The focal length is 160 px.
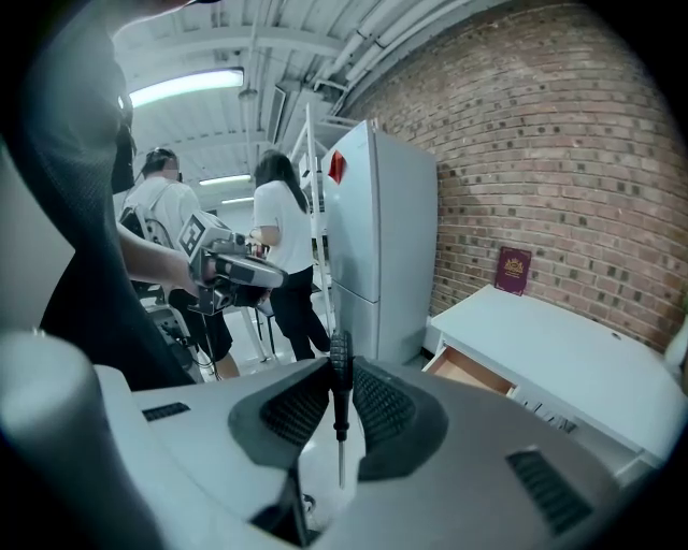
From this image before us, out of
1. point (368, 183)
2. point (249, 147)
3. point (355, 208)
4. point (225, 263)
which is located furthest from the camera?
point (249, 147)

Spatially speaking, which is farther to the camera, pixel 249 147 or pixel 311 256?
pixel 249 147

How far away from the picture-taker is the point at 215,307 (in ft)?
0.79

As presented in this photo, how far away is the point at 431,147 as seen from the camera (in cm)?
84.1

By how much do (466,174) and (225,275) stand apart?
1.18m

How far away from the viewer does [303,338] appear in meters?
1.04

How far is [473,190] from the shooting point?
71.2 centimetres

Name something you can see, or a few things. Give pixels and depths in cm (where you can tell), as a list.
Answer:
- desk [559, 356]
- screwdriver [341, 375]: 10.4 cm

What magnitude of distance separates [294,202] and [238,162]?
12.386 feet

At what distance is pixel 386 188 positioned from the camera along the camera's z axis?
0.67 m

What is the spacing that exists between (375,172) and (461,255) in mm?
720

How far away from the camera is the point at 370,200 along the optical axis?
2.143ft

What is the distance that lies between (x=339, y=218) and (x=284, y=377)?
0.92 m

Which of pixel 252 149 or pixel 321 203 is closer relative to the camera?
pixel 321 203

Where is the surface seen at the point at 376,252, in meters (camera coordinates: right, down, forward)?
(0.158, -0.102, 0.735)

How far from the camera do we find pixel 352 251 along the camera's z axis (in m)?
0.87

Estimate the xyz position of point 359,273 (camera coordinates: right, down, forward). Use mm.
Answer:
(91, -9, 853)

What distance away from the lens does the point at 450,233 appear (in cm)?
91.0
